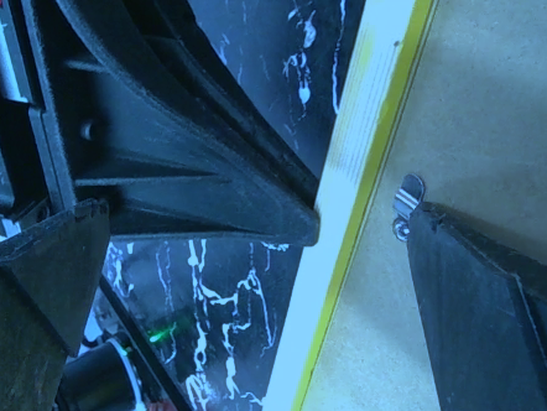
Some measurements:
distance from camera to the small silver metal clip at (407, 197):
15.3 centimetres.
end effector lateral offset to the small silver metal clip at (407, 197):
4.4 centimetres right.
